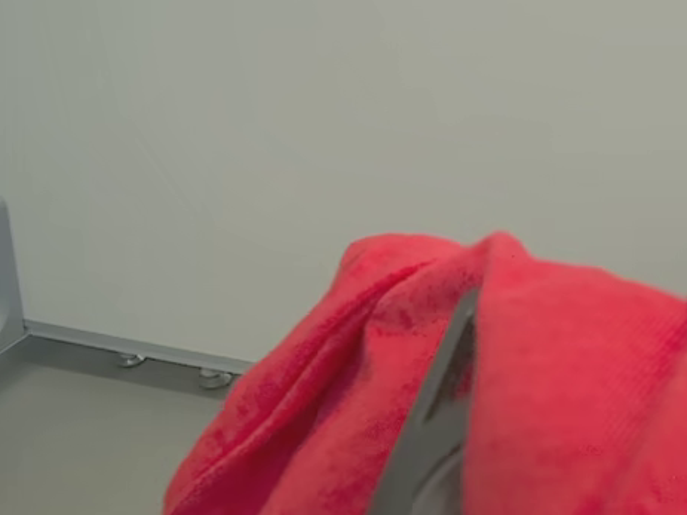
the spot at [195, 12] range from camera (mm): 757
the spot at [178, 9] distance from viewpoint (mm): 760
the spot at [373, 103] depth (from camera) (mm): 752
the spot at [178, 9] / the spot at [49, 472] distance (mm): 508
